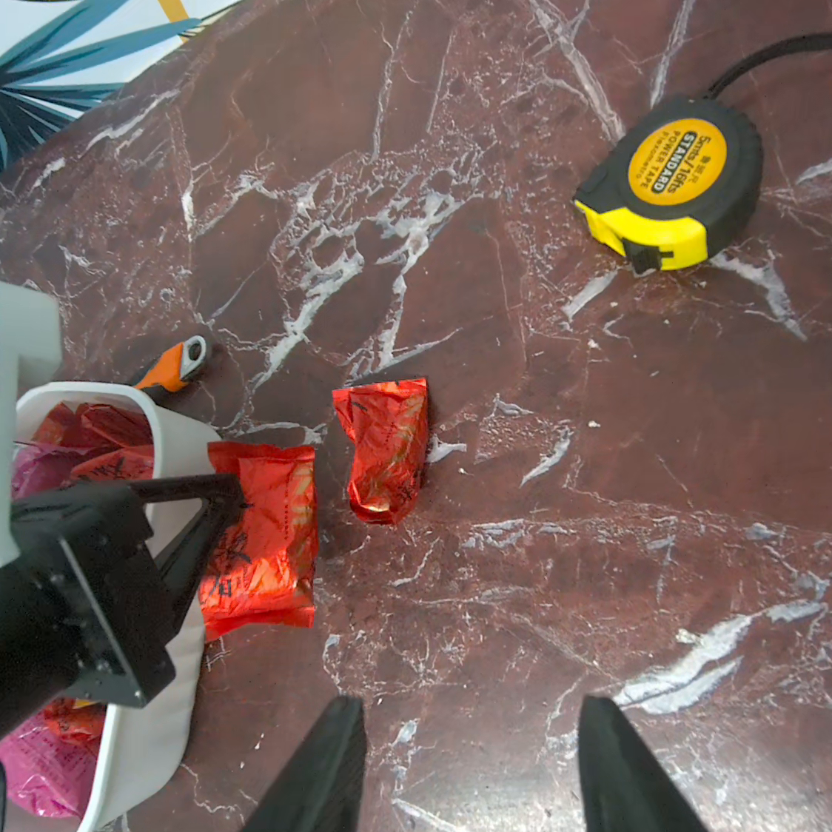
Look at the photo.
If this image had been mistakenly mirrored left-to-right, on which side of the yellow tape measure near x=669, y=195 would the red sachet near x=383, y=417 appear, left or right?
Right.
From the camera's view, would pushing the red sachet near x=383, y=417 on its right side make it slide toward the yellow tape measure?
No.
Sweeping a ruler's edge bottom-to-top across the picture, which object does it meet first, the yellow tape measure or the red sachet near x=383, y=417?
The red sachet.
